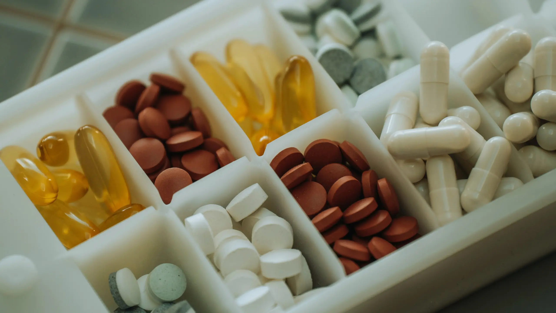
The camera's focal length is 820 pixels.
The depth of the brown round tablet at pixel (184, 141) is 0.209 metres.
In camera coordinates, point (9, 222) has a depth of 0.191 metres.
In this image, the depth of the white capsule at pixel (434, 82) is roughly 0.200 metres.
The direct distance between the brown round tablet at pixel (184, 141) and the translucent gel capsule at pixel (101, 168) works out to 0.022 metres.
As far as I can tell, the translucent gel capsule at pixel (101, 168) is 0.200 metres from the camera.
Of point (232, 240) and point (223, 50), the one with the larger depth is point (223, 50).
The z-distance from the camera to the chalky white tablet at pixel (272, 234) is 0.190 metres.
Point (196, 225) is at a depth of 0.186 metres.
